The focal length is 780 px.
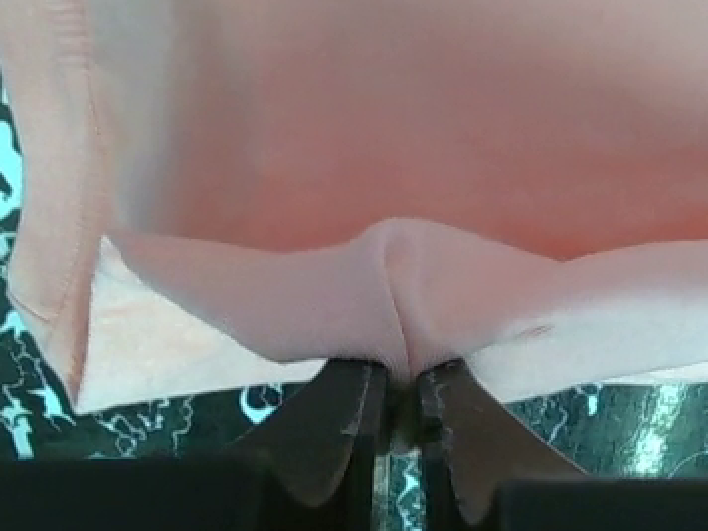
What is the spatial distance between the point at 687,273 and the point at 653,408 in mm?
108

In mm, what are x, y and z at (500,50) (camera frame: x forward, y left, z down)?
(226, -44, -64)

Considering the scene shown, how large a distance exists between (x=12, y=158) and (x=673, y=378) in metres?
0.251

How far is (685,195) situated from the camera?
0.256 m

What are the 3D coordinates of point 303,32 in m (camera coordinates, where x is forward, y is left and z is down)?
(0.222, 0.014, -0.067)

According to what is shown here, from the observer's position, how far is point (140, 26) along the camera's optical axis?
22.0 centimetres

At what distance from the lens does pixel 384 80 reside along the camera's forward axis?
23.1 centimetres

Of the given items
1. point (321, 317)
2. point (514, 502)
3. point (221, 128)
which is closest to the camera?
point (514, 502)

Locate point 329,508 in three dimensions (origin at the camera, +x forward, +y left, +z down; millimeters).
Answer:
(66, 2, 20)

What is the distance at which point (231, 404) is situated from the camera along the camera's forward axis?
30.8 centimetres

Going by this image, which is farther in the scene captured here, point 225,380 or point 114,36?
point 225,380

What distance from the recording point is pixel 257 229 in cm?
26.0

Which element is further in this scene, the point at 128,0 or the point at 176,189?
the point at 176,189

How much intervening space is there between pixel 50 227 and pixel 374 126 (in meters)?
0.110

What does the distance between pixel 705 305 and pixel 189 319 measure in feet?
0.567

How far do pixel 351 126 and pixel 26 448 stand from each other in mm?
190

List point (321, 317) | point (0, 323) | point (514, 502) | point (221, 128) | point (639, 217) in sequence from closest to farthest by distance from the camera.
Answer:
point (514, 502) → point (321, 317) → point (221, 128) → point (639, 217) → point (0, 323)

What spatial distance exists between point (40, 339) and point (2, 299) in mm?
19

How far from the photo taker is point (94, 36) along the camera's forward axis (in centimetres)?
22.2

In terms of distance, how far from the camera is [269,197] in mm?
254

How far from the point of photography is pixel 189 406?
0.308m

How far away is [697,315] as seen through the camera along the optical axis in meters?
0.234

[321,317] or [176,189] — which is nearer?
[321,317]
